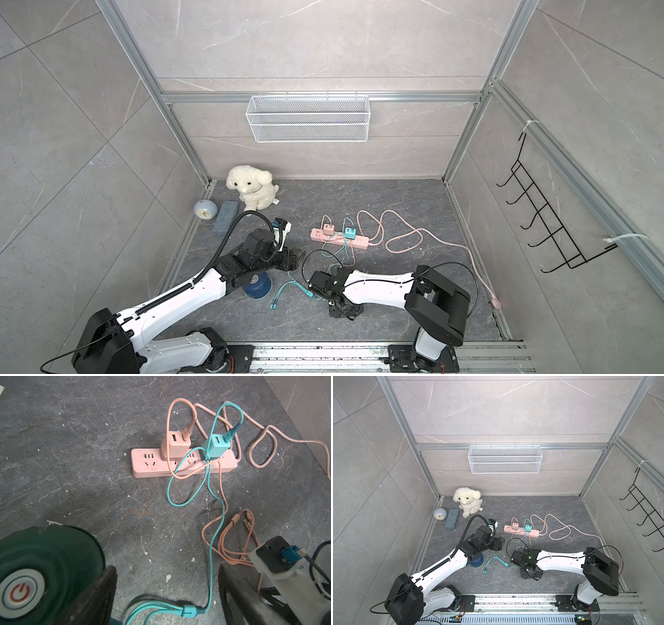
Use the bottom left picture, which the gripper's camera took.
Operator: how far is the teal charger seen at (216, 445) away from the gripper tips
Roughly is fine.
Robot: 22 cm
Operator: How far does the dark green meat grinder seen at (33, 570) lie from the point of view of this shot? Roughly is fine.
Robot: 10 cm
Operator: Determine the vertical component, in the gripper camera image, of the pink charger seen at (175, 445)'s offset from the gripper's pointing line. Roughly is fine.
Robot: 5 cm up
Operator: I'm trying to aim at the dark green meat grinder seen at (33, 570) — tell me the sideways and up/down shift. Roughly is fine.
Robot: 9 cm to the left and 0 cm up
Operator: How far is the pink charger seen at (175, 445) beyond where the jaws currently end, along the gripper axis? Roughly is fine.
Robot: 17 cm
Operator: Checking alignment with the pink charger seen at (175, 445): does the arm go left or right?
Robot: right
